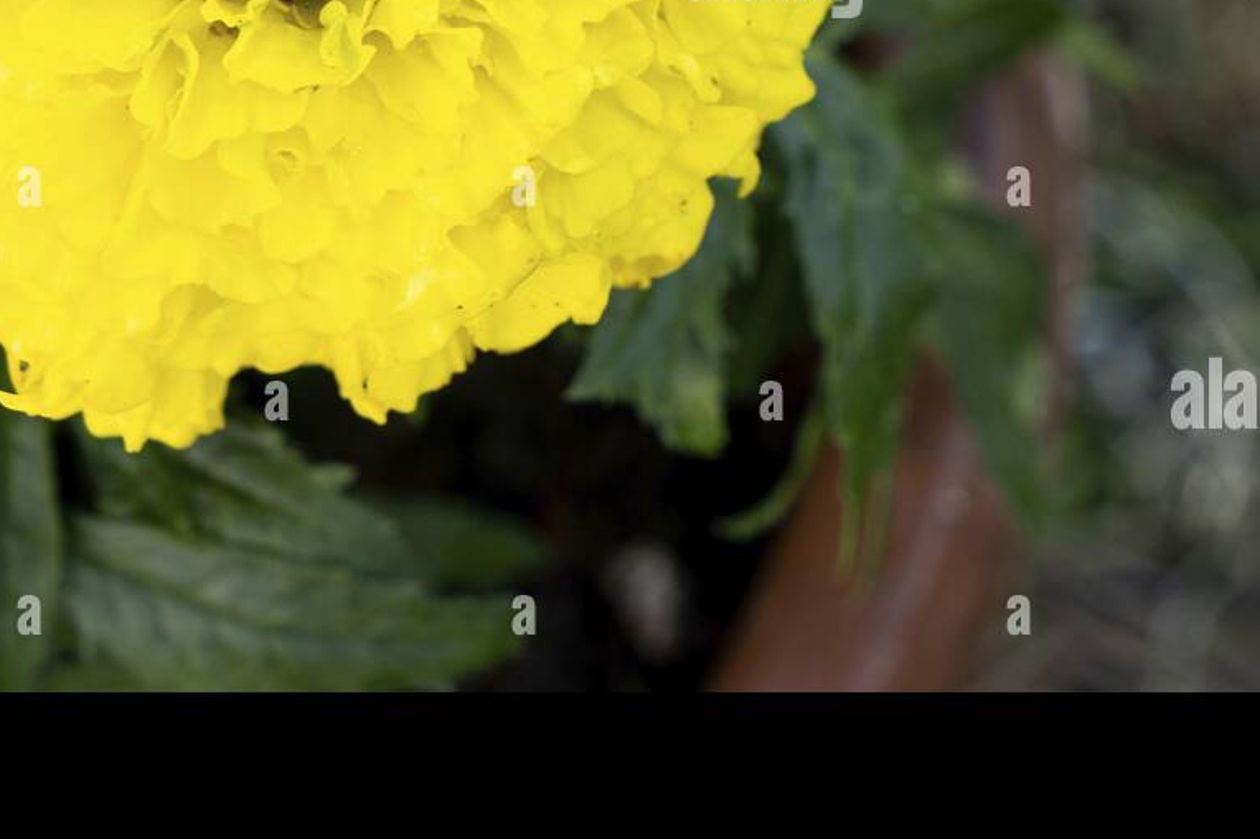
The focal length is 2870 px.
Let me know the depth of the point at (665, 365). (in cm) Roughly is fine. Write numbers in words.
twenty-two centimetres
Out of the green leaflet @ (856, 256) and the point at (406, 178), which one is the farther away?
the green leaflet @ (856, 256)
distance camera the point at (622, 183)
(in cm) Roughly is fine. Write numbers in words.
nineteen centimetres
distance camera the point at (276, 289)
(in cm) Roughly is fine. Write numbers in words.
nineteen centimetres
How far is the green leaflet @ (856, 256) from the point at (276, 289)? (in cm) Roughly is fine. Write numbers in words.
six centimetres
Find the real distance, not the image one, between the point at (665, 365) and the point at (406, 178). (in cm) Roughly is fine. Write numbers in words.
four centimetres
